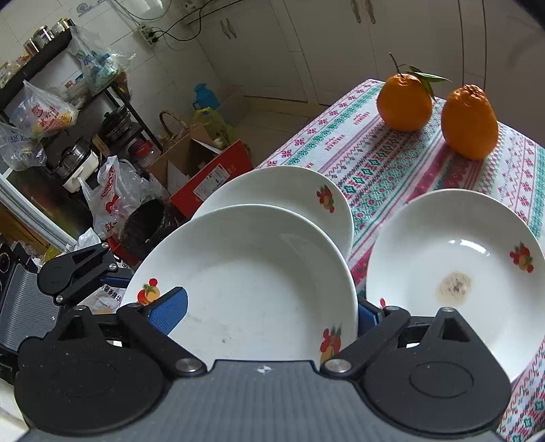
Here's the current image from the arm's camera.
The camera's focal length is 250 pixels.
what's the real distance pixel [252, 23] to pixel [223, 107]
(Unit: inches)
I get 25.0 inches.
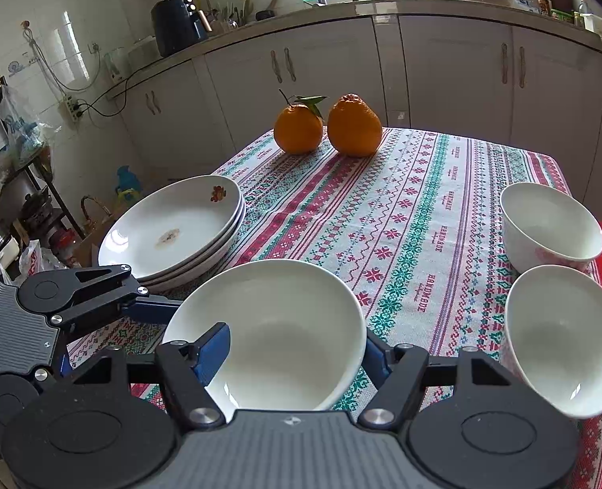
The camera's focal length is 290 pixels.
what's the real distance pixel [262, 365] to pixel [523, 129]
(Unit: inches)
I get 43.1 inches.
